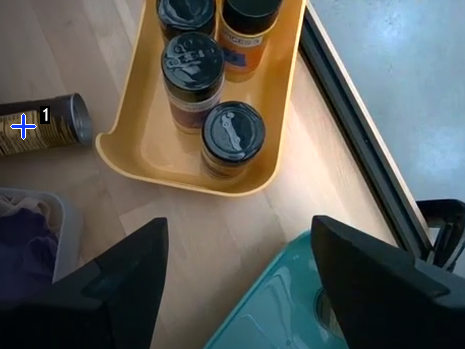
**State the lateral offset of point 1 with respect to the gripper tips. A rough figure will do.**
168mm left

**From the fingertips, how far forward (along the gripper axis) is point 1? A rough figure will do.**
190mm

